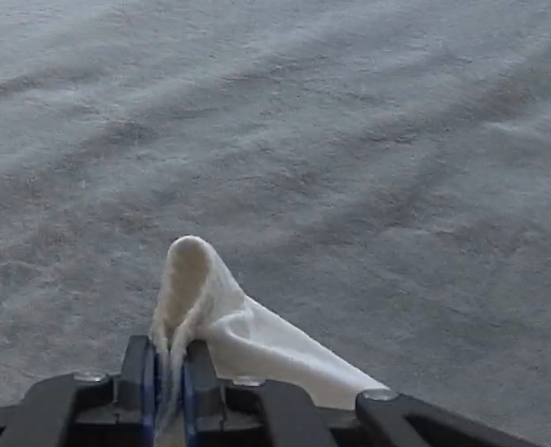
Give a pixel on a grey bedcover, and its distance along the optical axis in centimeters.

column 161, row 54, 34.6 cm

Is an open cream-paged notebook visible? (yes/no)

No.

